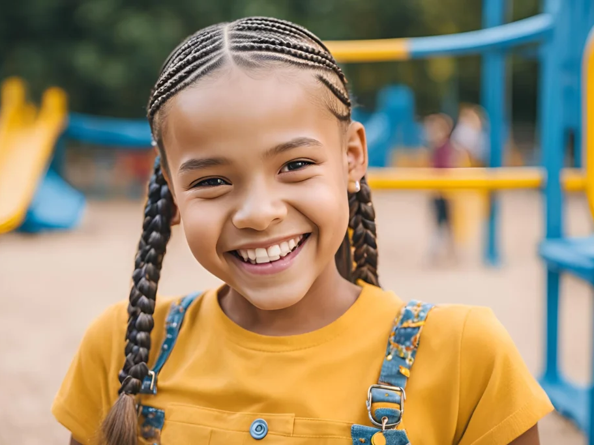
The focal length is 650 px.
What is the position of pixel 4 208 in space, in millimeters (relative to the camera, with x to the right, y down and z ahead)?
(-2641, -130, 5894)

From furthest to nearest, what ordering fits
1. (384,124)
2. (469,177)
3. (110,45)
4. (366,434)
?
1. (110,45)
2. (384,124)
3. (469,177)
4. (366,434)

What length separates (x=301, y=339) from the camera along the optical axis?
3.55ft

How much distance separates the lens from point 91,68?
40.1ft

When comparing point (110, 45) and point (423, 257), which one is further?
point (110, 45)

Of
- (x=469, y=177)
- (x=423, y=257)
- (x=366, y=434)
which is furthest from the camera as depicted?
(x=423, y=257)

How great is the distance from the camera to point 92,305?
4359 millimetres

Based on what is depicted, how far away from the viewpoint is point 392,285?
4809 millimetres

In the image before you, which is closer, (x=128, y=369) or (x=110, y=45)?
(x=128, y=369)

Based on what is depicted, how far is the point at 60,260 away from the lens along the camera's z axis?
6.16m

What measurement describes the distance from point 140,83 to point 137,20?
127 centimetres

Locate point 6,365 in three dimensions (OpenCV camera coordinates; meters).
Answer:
(-1.44, 0.71, 3.23)

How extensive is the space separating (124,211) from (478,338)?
9.96 m

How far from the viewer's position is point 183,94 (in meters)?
1.04

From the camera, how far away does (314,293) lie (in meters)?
1.16

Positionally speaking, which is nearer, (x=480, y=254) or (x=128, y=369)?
(x=128, y=369)

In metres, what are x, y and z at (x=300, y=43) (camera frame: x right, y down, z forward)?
(0.01, -0.30, 1.08)

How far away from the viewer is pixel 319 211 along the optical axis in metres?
1.03

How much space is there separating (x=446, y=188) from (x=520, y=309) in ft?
5.28

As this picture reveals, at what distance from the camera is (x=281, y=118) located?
100 centimetres

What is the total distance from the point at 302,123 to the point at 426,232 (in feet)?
24.5

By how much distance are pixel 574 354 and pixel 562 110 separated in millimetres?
1379

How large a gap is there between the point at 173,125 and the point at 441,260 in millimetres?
5294
